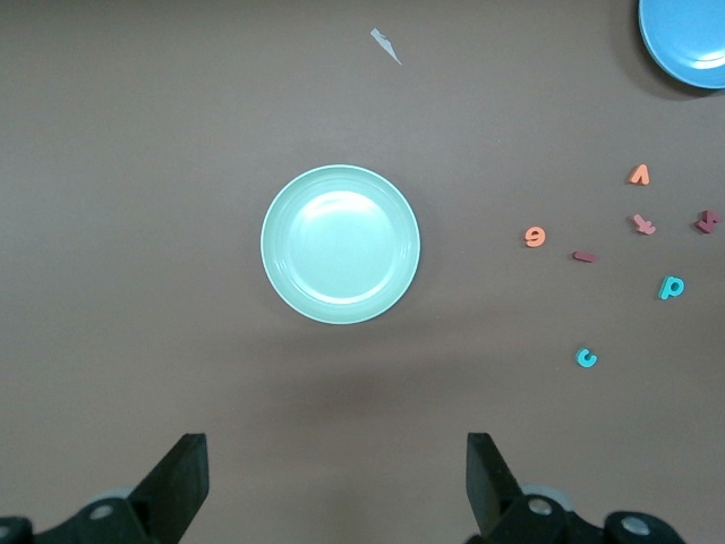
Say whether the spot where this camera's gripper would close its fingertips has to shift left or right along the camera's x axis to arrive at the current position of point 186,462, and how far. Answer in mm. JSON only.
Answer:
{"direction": "left", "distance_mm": 44}

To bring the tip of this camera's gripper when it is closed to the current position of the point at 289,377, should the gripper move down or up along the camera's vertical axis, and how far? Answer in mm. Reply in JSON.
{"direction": "down", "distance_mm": 73}

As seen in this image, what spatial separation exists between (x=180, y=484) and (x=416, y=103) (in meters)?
0.52

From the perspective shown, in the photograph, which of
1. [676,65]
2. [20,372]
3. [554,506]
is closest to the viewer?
[554,506]

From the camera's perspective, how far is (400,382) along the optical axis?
1.934ft

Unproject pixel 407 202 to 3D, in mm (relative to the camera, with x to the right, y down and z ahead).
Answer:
(53, -96, 564)

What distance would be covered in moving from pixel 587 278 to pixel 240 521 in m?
0.58

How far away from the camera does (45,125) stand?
21.71 inches

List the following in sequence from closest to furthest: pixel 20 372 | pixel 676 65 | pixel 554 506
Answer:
pixel 554 506
pixel 676 65
pixel 20 372

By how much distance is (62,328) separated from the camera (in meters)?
0.58

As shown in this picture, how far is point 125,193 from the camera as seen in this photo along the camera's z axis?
0.56m

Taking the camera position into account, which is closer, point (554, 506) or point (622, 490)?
point (554, 506)

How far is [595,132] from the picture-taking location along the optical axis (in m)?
0.55

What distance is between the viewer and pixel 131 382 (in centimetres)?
58.9

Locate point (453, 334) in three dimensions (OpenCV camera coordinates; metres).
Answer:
(0.116, 0.077, 0.582)

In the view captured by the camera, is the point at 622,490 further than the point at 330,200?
Yes

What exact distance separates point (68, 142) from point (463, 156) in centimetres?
50.3

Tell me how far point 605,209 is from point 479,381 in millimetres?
278

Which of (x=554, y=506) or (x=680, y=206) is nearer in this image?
(x=554, y=506)

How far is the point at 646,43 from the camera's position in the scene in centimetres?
52.7

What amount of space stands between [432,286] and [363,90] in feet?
0.86

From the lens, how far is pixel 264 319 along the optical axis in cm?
58.0

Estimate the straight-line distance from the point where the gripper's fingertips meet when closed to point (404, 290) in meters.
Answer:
0.39

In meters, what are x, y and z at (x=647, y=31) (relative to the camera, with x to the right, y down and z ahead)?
(0.341, -0.298, 0.527)

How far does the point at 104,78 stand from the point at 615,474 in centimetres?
85.5

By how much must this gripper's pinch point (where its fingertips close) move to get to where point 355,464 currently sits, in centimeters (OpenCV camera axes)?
(-0.5, 19.5, 43.8)

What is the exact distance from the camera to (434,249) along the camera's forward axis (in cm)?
57.0
